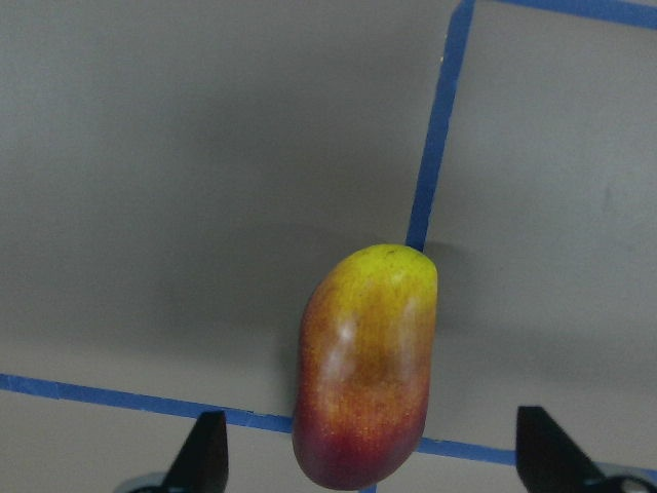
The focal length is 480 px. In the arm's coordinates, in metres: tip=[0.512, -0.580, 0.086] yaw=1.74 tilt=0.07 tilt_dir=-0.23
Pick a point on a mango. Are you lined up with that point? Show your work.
Mango: at (368, 320)
Going straight down, the gripper lands at: (364, 375)
Gap right in the image ~ 0.002 m
Gap up in the image ~ 0.021 m
Image right, in the arm's axes = (cos(yaw), sin(yaw)) = (cos(1.74), sin(1.74)) = (-0.168, 0.986)
Image up, in the arm's axes = (-sin(yaw), cos(yaw)) = (-0.986, -0.168)
Move = gap right * image right + gap up * image up = 0.002 * (-0.168, 0.986) + 0.021 * (-0.986, -0.168) = (-0.021, -0.002) m
Target = tip + move = (0.512, -0.580) + (-0.021, -0.002) = (0.491, -0.582) m
Distance to move = sqrt((-0.021)**2 + (-0.002)**2) = 0.021 m
Lined up (within 0.02 m)? 0.021 >= 0.02, so no
